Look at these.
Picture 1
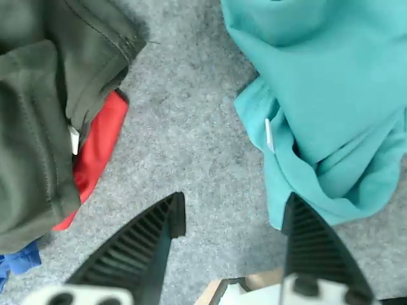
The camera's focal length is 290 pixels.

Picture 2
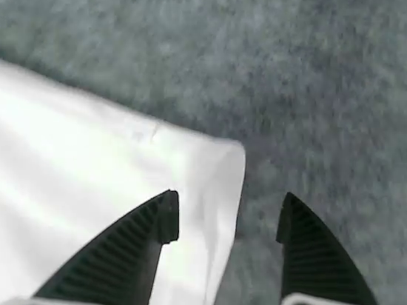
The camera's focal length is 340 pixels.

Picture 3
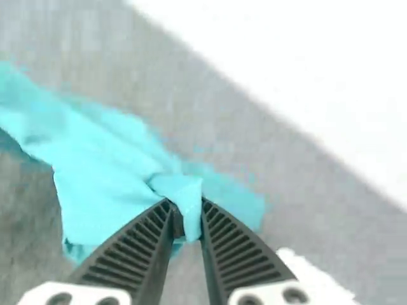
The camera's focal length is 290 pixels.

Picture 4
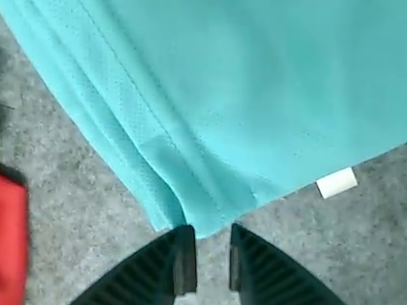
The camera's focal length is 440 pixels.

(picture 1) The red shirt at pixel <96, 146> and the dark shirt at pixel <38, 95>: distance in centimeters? 4.4 centimeters
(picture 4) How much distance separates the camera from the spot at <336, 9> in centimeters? 14.4 centimeters
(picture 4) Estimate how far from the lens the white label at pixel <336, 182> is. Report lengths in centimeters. 16.5 centimeters
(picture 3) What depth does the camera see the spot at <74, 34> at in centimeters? 42.1 centimeters
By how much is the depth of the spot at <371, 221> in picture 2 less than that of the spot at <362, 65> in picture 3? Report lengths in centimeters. 21.3 centimeters
